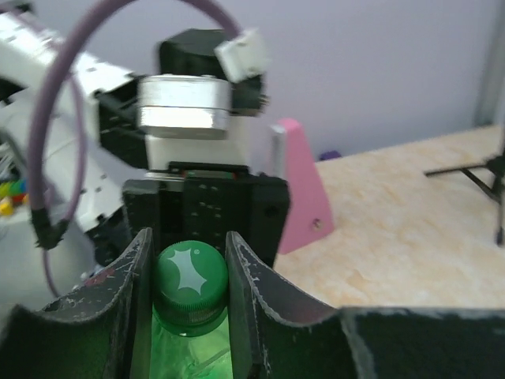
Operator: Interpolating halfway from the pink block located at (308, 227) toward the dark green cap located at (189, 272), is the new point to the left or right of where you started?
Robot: left
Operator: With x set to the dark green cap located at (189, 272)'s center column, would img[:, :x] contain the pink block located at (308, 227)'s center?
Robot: no
